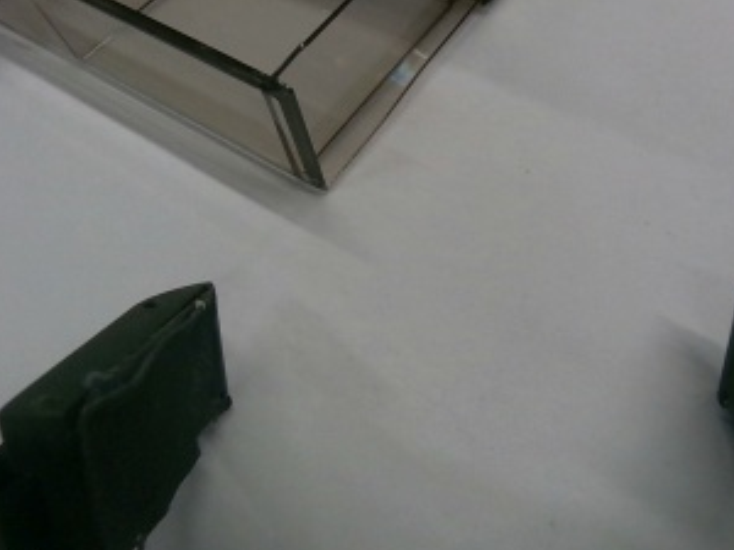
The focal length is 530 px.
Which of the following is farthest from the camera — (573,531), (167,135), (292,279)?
(167,135)

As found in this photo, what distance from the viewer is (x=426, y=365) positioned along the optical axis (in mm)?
99

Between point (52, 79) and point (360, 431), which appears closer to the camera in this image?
point (360, 431)

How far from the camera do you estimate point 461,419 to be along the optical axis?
9.4cm

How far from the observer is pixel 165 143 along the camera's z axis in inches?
5.17

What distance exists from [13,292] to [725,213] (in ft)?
0.492

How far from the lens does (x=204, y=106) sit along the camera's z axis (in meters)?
0.126

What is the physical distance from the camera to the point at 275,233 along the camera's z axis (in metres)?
0.116

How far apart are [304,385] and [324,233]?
3.3 centimetres

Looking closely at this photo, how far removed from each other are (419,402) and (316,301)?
0.094 ft

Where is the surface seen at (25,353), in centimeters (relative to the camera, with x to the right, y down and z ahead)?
(-6.6, 1.5, 11.0)

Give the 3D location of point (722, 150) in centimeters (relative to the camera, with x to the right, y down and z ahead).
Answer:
(8.2, -2.9, 11.3)

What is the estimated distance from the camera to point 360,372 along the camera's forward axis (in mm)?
100

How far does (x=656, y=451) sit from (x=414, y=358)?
0.046 meters

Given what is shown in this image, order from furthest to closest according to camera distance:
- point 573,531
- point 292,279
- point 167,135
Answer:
point 167,135 → point 292,279 → point 573,531

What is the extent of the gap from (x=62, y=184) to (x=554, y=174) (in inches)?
4.40

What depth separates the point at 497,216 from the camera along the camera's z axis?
0.112 metres

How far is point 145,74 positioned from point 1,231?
50 mm

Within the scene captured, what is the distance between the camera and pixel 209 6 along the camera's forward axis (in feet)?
0.503

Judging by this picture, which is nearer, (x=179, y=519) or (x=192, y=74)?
(x=179, y=519)

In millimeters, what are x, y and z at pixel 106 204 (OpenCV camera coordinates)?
(-57, -16, 125)

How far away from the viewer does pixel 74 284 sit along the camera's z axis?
0.381 feet
